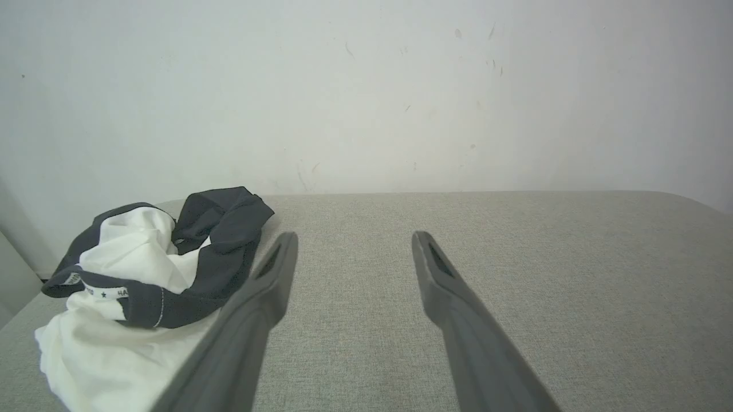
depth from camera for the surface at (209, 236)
Roughly 32 cm from the viewpoint.
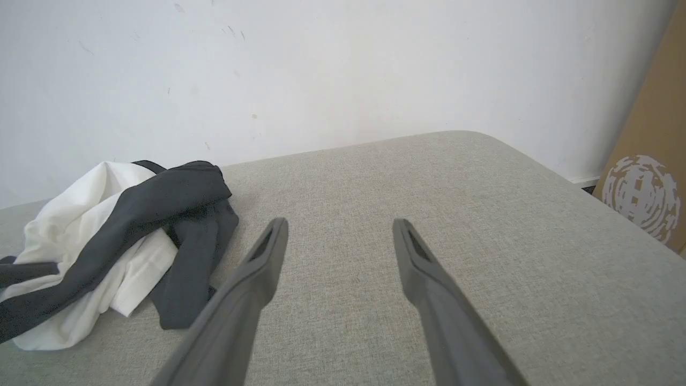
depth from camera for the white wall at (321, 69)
Roughly 52 cm from the viewpoint.
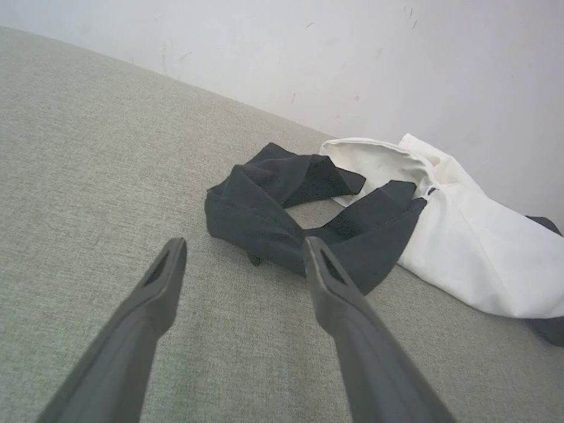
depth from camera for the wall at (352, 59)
Roughly 55 cm from the viewpoint.
